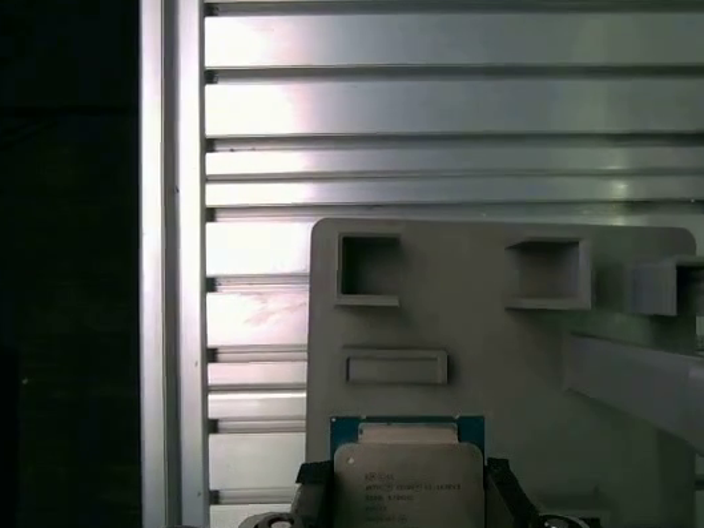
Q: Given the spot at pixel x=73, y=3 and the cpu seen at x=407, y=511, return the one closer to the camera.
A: The cpu seen at x=407, y=511
